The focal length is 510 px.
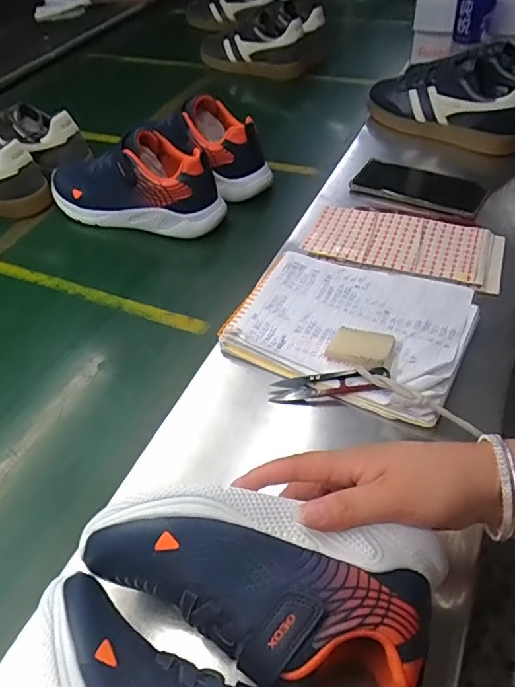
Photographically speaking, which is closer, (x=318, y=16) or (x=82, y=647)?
(x=82, y=647)

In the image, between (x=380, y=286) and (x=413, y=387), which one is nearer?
(x=413, y=387)

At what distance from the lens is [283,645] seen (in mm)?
260

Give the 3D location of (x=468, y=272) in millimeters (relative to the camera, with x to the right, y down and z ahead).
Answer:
(217, -73, 528)

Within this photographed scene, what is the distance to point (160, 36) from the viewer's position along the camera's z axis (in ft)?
4.318

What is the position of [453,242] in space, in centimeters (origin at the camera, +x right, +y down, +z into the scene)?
(21.2, -10.9, 55.3)

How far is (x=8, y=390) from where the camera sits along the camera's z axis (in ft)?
1.674

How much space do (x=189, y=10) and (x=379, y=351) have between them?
1.154m

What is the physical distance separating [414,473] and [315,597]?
0.086m

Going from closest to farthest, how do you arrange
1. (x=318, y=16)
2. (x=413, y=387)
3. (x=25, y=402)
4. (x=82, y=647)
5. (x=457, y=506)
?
(x=82, y=647), (x=457, y=506), (x=413, y=387), (x=25, y=402), (x=318, y=16)

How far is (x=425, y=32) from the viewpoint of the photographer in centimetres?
85.1

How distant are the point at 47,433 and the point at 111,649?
25.8 centimetres

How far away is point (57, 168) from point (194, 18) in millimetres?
737

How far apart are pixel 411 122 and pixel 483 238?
26.7 centimetres

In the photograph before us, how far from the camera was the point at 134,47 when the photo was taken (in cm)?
136.1

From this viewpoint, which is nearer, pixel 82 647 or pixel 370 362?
pixel 82 647

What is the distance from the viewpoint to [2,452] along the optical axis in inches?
18.41

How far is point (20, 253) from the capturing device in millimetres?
789

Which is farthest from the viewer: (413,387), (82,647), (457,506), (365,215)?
(365,215)

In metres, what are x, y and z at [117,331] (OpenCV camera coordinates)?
(-0.151, -0.013, 0.555)

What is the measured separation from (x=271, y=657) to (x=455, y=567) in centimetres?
19.2

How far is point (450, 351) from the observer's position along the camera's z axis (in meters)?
0.458

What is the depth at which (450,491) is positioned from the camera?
286 millimetres
